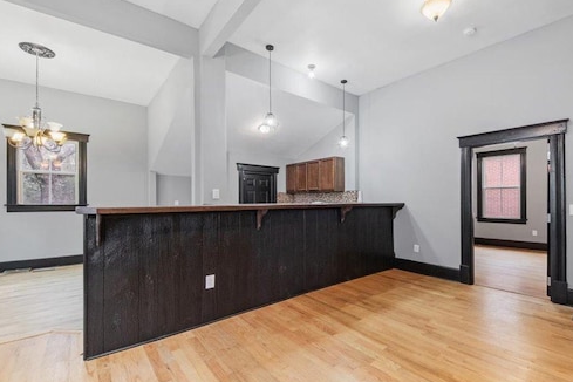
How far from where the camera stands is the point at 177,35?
3.42 m

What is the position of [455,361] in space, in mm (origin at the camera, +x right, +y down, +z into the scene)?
(1224, 1227, 1959)

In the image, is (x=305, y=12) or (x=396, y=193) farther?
(x=396, y=193)

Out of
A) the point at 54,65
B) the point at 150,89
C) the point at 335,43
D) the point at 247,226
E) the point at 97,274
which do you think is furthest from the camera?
the point at 150,89

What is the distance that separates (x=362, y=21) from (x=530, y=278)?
434 cm

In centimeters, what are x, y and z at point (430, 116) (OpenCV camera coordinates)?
(230, -118, 429)

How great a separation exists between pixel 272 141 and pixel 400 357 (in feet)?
16.6

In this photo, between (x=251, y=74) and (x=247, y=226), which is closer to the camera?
(x=247, y=226)

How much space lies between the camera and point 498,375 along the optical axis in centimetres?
177

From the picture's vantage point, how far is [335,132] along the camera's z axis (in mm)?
6038

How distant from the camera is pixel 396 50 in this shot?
12.6 feet

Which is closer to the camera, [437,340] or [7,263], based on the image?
[437,340]

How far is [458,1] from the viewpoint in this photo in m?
2.78

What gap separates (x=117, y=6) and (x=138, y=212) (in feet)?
7.49

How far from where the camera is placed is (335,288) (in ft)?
12.0

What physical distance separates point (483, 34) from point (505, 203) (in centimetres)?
510

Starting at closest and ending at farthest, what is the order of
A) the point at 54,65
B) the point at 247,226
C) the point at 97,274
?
the point at 97,274 < the point at 247,226 < the point at 54,65

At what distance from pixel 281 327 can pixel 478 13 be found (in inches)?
153

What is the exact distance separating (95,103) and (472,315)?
22.8 ft

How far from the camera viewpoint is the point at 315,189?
250 inches

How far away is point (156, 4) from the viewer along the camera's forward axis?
3.13m

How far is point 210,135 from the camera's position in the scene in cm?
355

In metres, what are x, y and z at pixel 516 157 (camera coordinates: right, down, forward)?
(5.70, -0.83, 6.54)
